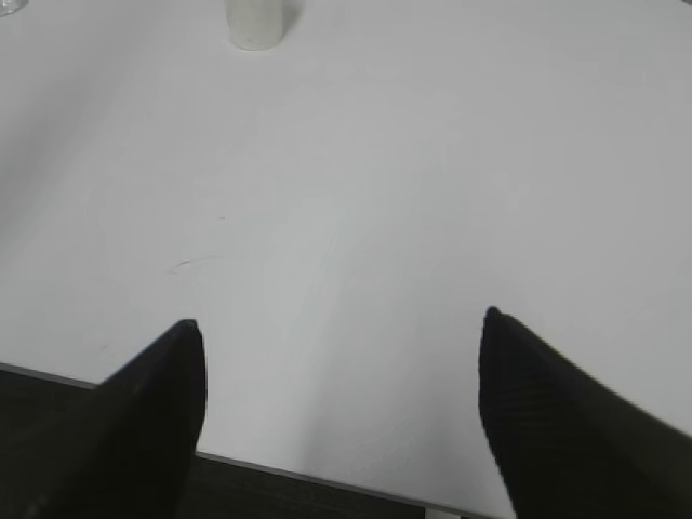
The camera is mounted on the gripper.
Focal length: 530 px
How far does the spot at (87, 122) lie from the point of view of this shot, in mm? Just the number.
461

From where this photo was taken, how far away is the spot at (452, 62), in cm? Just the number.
53.6

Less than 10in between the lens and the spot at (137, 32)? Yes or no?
No

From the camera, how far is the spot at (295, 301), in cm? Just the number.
37.6

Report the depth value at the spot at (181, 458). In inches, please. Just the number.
4.0

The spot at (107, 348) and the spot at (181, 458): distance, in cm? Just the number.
27.8

